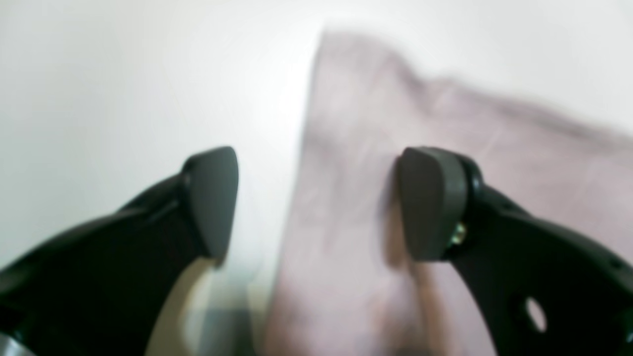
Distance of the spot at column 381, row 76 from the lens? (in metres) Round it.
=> around 0.13 m
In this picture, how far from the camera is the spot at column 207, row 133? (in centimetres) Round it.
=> around 12 cm
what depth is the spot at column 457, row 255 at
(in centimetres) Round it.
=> around 8 cm
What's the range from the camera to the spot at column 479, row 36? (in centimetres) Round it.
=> around 13 cm
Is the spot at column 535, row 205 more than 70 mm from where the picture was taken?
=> yes
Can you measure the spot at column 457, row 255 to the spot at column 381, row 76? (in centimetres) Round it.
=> around 9 cm
